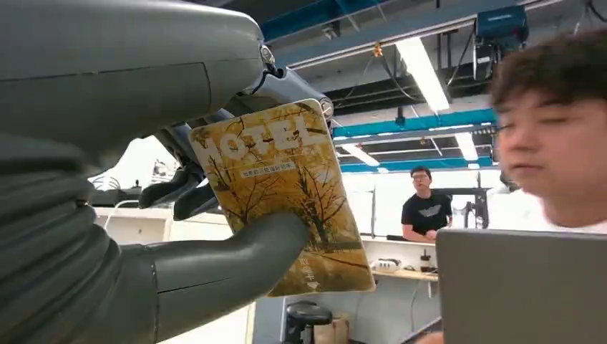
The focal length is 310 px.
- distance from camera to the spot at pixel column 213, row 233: 52.4 cm
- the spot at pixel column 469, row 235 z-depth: 15.3 cm
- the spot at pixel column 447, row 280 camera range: 15.6 cm
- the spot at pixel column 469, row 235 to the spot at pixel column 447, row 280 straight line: 2.6 cm
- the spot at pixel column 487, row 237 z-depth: 15.0 cm
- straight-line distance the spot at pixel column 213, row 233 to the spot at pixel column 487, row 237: 45.6 cm
